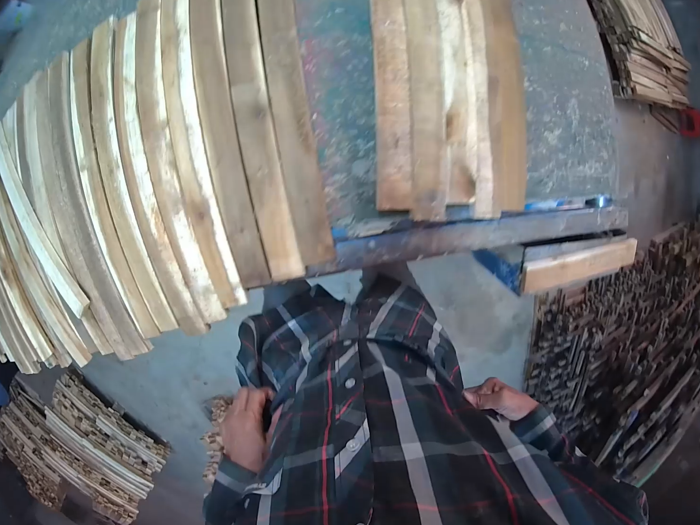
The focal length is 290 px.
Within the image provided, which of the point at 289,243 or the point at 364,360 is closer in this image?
the point at 364,360

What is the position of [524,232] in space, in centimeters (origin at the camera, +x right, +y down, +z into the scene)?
(29.3, -5.4, 42.9)

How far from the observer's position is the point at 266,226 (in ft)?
1.201

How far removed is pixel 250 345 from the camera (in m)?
0.469

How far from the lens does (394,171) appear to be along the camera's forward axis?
358 millimetres

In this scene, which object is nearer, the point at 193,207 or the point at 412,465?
the point at 412,465

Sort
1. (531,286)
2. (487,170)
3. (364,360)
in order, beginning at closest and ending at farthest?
(364,360) → (487,170) → (531,286)

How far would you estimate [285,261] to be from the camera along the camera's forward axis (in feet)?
1.258

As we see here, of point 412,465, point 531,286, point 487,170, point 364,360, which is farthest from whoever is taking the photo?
point 531,286

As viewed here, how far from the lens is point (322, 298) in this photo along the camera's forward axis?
551 millimetres

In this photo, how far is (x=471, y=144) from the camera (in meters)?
0.347

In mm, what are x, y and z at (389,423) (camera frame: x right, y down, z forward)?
(33, 134, 217)

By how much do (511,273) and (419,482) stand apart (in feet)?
1.486

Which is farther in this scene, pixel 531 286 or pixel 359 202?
pixel 531 286

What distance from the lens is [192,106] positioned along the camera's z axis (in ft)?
0.979

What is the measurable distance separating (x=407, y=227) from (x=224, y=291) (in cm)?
27.6

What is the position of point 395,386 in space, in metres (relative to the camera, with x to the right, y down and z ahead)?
(0.045, 0.121, 0.265)

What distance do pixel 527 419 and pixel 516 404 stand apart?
0.036m

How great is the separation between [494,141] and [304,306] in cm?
43.3

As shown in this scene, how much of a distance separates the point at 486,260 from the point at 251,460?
57.5 centimetres

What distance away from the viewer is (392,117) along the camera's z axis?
33.2 cm

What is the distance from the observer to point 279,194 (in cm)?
35.4

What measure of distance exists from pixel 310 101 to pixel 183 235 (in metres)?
0.245
